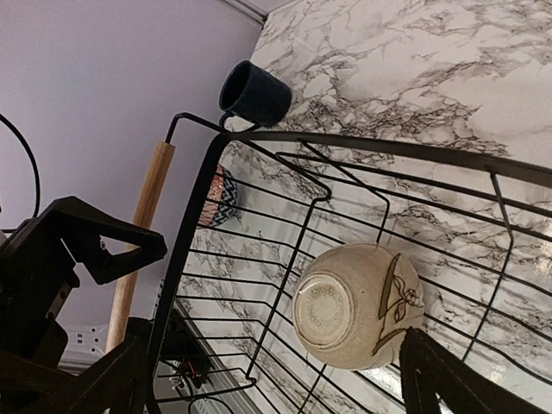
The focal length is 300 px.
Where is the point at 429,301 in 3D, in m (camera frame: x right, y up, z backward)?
(0.140, -0.084, -0.224)

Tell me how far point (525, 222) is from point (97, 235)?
31.9 cm

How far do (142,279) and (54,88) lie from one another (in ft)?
1.624

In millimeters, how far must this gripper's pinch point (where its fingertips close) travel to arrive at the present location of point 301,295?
138

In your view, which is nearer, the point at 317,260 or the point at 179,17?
the point at 317,260

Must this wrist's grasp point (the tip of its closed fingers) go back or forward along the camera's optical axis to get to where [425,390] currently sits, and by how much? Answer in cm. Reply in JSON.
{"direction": "back", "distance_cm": 1.8}

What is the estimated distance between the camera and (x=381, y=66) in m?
0.325

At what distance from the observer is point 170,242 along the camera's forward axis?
0.700 meters

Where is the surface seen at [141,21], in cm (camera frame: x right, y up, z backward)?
(-28.7, 41.5, -54.0)

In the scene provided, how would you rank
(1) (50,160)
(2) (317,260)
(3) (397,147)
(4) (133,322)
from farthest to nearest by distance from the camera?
1. (1) (50,160)
2. (4) (133,322)
3. (2) (317,260)
4. (3) (397,147)

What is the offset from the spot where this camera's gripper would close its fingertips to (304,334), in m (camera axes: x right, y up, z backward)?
(0.027, -0.048, -0.122)

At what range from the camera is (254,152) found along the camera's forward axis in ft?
1.660

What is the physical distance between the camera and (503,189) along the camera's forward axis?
7.63 inches

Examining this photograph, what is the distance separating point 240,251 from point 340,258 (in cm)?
27.1

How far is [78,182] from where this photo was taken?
1.797ft

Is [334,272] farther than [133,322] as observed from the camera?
No

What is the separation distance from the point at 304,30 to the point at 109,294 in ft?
2.387

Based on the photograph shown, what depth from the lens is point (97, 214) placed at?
0.164 metres

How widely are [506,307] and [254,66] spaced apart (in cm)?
42.8

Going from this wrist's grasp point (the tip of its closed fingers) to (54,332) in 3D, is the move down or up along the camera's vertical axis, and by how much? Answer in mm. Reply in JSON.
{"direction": "down", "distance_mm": 26}

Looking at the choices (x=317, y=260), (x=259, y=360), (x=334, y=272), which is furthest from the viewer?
(x=259, y=360)

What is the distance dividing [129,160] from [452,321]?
642 millimetres

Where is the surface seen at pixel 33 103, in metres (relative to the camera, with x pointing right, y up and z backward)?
(-0.488, 0.209, -0.455)

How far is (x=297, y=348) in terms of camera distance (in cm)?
32.4

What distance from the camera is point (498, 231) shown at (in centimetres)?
19.0

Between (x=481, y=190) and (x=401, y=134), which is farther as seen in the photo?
(x=401, y=134)

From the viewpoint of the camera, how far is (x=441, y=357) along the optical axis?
69 millimetres
